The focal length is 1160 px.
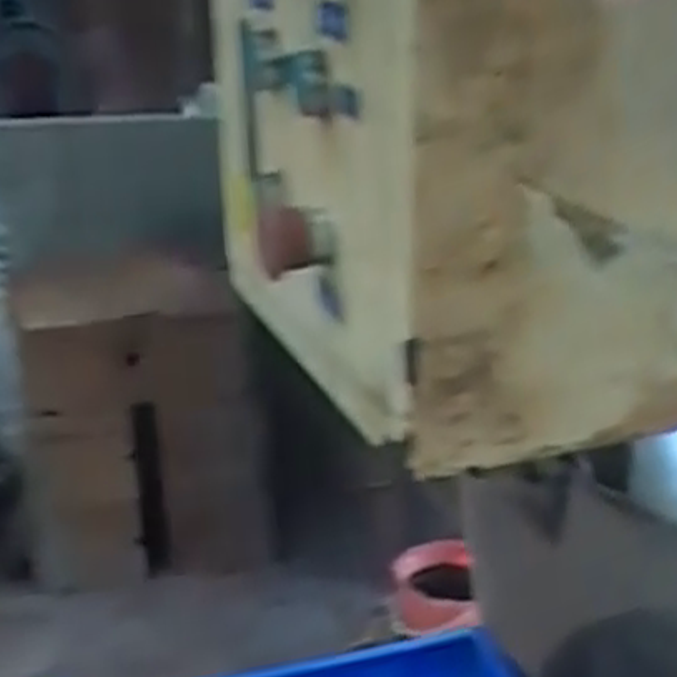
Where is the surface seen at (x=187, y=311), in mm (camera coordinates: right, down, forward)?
(-262, -43, 2101)

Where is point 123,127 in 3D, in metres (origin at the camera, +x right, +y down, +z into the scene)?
(-0.387, -0.381, 2.237)

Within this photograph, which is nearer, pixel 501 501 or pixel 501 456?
pixel 501 456

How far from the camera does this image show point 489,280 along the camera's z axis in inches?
19.63

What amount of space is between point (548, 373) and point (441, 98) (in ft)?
0.435

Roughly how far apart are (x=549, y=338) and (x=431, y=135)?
0.355ft

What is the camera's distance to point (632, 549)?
643 millimetres

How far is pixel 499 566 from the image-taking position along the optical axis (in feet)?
2.541

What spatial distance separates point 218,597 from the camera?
7.366 feet

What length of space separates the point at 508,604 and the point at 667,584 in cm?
18.1

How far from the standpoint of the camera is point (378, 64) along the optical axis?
0.485 metres

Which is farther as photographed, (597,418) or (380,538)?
(380,538)

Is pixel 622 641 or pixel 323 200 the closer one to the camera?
pixel 323 200

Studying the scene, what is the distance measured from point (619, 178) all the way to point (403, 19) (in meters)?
0.117

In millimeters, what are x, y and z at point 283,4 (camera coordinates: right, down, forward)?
(-25, -159, 583)

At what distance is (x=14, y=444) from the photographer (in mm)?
2400

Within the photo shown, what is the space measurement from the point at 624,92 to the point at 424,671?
482 mm

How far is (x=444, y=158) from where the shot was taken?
0.473 m

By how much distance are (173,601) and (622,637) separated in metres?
1.648

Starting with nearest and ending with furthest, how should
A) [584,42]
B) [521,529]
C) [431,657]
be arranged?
[584,42] → [521,529] → [431,657]

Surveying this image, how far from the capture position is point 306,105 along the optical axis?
0.566 m

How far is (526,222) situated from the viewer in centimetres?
49.4

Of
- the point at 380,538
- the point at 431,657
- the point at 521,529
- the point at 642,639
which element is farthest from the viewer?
the point at 380,538
